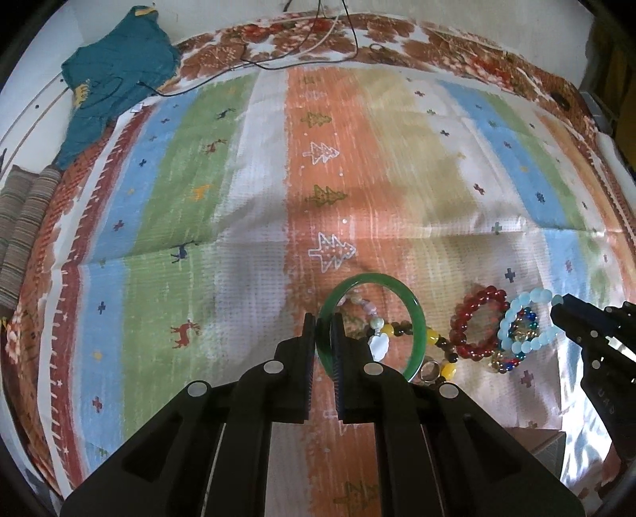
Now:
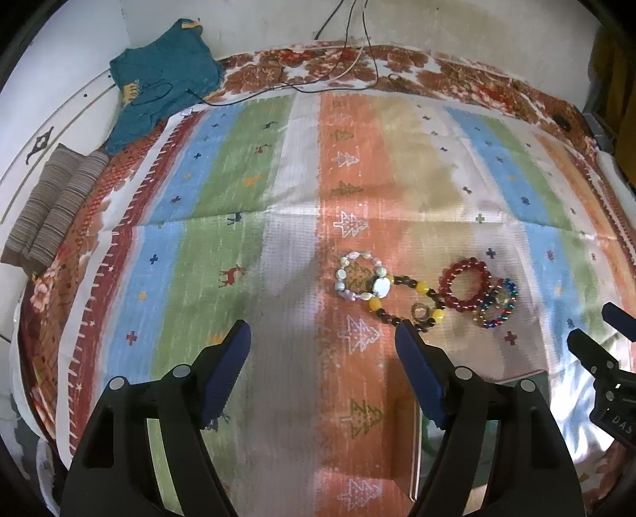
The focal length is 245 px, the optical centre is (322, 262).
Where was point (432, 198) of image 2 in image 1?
[438, 203]
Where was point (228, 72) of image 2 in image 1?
[185, 56]
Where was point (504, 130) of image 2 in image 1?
[506, 108]
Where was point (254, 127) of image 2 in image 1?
[208, 118]
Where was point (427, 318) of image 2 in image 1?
[435, 377]
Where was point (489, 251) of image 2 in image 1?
[508, 273]
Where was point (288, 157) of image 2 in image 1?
[247, 154]
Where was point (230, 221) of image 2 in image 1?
[174, 258]
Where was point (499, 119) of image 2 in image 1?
[499, 95]
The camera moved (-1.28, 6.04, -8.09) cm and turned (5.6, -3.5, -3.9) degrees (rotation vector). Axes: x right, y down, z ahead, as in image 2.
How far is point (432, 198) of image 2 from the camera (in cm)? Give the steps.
Same point in image 1: (438, 203)
Lens distortion: too large to triangulate
Estimated depth ≈ 31.9 cm
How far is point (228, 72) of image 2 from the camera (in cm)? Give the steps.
Same point in image 1: (185, 56)
Lens distortion: too large to triangulate
Estimated depth ≈ 58.5 cm
